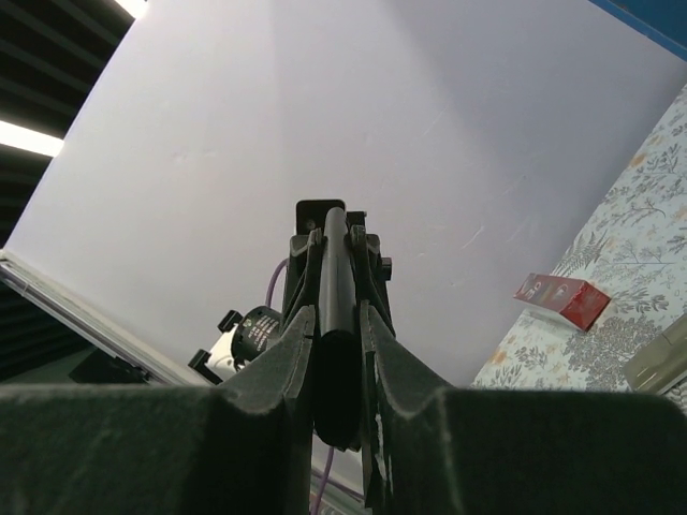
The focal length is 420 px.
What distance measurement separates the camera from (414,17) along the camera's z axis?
77.8cm

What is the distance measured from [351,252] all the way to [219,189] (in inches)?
26.86

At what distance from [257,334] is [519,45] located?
73.1 centimetres

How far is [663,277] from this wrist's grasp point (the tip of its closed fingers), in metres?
0.48

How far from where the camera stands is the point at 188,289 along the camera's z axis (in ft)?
2.71

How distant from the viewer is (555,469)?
30 millimetres

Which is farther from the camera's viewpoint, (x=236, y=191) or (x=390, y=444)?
(x=236, y=191)

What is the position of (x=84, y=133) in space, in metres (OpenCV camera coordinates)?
(-0.514, -0.255, 0.826)

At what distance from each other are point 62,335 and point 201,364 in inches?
120.97

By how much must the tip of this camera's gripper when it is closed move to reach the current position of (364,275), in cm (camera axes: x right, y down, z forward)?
(1.1, -1.3, 4.1)

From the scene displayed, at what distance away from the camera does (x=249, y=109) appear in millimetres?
803

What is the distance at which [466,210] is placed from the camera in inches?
31.08

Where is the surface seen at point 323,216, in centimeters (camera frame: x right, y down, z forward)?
(-1.7, -3.8, 34.9)

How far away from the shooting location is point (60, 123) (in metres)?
2.04

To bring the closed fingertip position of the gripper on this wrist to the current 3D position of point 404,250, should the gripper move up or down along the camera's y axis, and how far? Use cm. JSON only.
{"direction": "up", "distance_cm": 4.1}

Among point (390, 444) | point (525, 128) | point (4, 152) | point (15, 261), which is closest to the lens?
point (390, 444)

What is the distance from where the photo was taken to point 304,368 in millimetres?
94

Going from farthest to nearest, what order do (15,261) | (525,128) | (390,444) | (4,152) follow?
1. (4,152)
2. (15,261)
3. (525,128)
4. (390,444)

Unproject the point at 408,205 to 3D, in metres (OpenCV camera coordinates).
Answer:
(0.122, -0.107, 0.796)

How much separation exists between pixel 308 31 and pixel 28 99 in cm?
170.3

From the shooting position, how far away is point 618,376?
441 mm

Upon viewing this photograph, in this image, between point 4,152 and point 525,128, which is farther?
point 4,152

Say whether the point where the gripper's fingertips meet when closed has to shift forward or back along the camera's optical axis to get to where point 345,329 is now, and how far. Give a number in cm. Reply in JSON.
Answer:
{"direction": "back", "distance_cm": 3.3}

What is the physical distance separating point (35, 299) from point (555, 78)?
1.07 metres

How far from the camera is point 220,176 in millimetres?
811

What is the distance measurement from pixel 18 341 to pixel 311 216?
3.11 meters

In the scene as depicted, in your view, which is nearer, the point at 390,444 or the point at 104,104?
the point at 390,444
